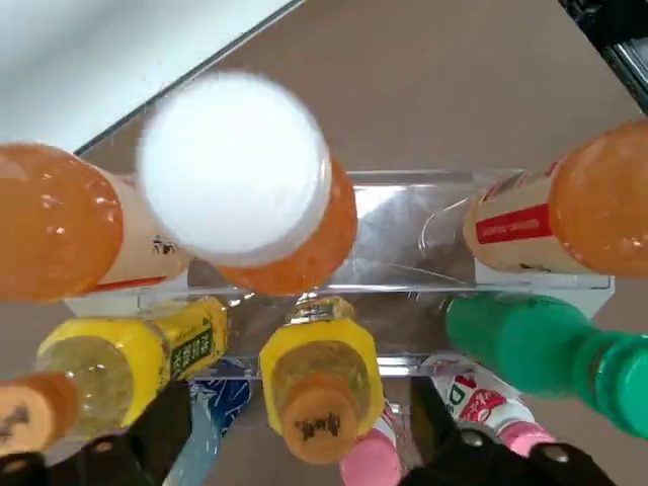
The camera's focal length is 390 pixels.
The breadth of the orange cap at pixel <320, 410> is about 26 mm.
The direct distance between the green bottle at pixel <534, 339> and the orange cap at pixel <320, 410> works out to 155 mm.
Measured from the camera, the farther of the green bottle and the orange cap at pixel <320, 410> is the green bottle.
